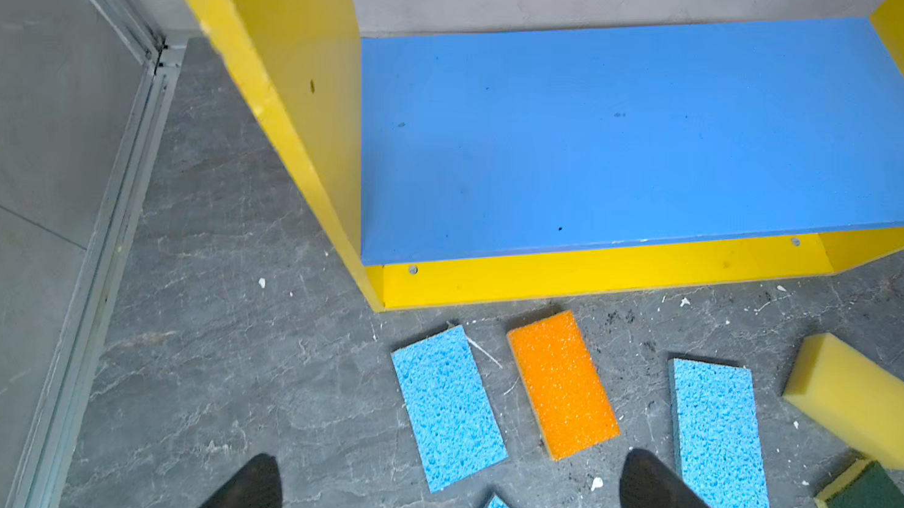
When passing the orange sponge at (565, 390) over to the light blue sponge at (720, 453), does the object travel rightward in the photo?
Yes.
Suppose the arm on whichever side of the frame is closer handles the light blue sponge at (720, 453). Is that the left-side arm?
No.
